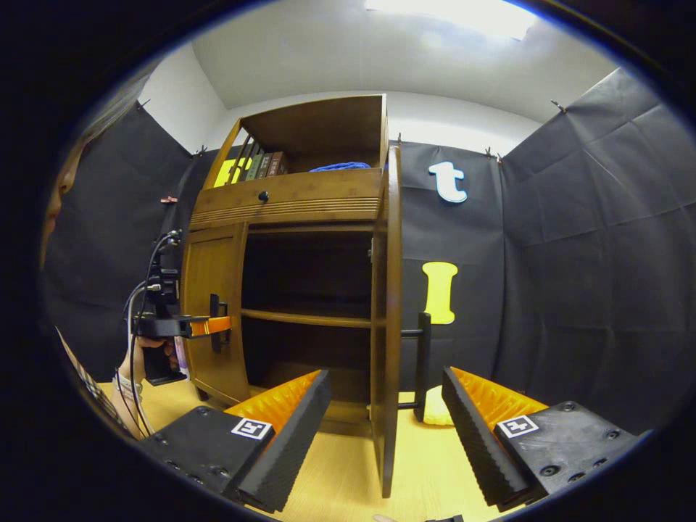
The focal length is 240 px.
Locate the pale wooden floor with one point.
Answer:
(418,463)

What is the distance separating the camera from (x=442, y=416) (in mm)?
431

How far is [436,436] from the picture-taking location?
398 millimetres

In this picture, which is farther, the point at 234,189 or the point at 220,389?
the point at 234,189

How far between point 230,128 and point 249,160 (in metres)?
0.901

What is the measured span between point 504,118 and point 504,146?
0.474 meters

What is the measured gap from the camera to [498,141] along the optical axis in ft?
3.666

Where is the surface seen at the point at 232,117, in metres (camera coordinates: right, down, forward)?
(-1.037, -1.343, 1.412)

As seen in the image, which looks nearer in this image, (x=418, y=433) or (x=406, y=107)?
(x=418, y=433)

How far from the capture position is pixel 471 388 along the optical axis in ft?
0.327

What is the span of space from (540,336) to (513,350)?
18.4 centimetres

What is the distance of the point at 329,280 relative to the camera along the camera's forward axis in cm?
88.1

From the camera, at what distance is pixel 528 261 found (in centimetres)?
78.2

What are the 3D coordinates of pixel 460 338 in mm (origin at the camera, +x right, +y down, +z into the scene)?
(506, 408, 926)

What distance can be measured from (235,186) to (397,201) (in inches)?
22.28

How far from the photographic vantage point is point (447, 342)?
0.931 m

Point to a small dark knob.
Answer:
(263, 196)

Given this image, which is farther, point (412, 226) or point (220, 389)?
point (412, 226)

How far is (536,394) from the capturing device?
55.0 cm
